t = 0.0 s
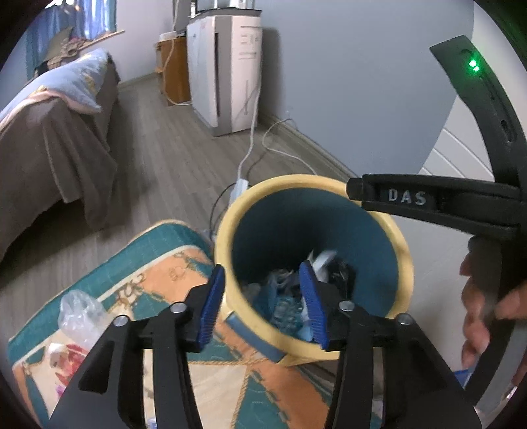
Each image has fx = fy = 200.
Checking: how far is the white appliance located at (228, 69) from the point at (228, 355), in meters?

roughly 0.886 meters

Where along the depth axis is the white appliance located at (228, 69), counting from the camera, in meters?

The depth is 0.650 meters.

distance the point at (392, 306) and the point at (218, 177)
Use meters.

It comes to 0.645 meters.

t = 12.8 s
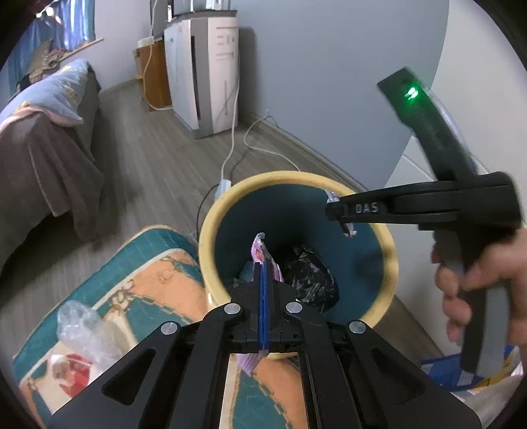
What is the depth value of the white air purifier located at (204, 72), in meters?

Looks like 0.643 meters.

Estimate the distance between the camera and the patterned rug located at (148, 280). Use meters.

Roughly 0.218 meters from the viewpoint.

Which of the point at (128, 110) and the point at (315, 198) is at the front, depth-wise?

It looks like the point at (315, 198) is nearer.

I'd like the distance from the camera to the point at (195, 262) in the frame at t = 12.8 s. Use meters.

0.266 meters, roughly.

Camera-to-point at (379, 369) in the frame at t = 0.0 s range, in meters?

The point at (379, 369) in the frame at t = 0.0 s sits about 0.326 meters away.

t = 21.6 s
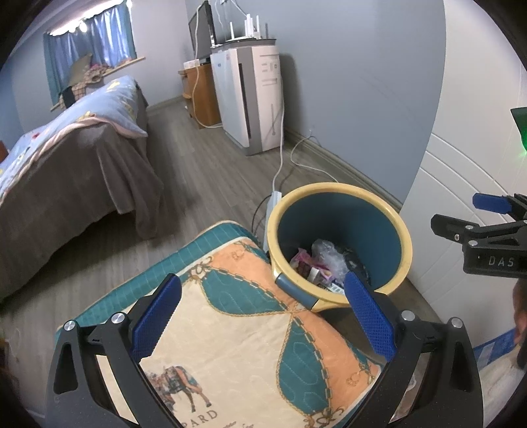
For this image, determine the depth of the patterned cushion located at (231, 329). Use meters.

0.254 meters from the camera.

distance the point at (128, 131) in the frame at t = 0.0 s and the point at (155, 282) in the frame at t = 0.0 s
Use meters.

1.162 meters or so.

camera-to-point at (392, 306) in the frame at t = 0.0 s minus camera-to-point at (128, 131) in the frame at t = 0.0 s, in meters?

Estimated -0.744 meters.

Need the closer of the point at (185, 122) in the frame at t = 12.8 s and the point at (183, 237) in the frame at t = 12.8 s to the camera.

the point at (183, 237) in the frame at t = 12.8 s

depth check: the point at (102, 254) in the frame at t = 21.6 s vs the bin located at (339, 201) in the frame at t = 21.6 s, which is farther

Farther: the point at (102, 254) in the frame at t = 21.6 s

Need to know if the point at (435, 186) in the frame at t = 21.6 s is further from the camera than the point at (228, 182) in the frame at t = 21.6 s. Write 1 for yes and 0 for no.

0

